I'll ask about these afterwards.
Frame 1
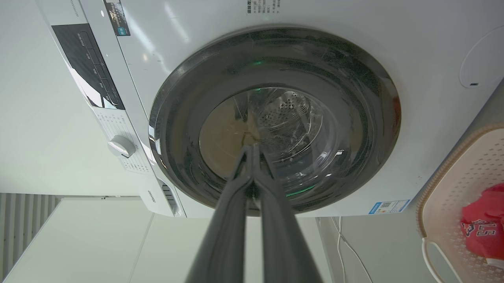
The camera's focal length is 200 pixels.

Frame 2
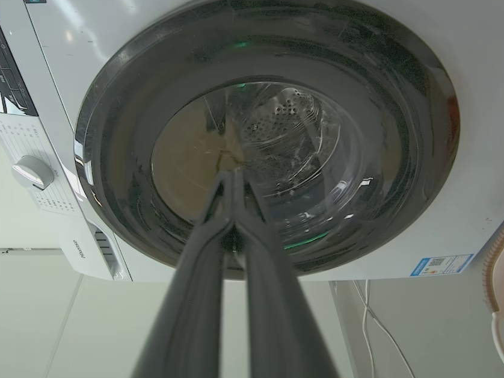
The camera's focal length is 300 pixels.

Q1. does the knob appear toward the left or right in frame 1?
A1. left

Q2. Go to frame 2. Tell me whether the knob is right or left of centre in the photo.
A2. left

